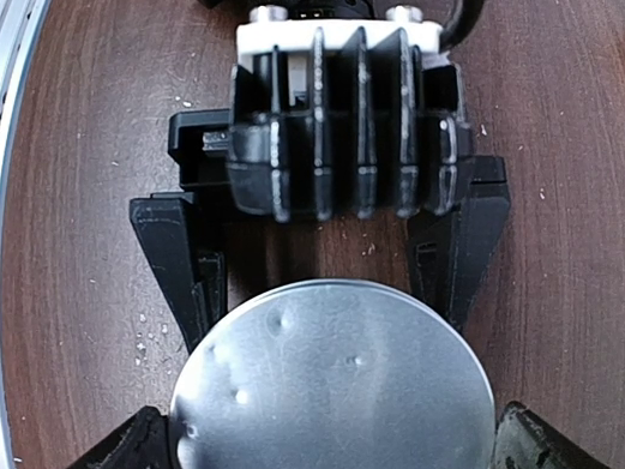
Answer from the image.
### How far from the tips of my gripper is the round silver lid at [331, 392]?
1.5 centimetres

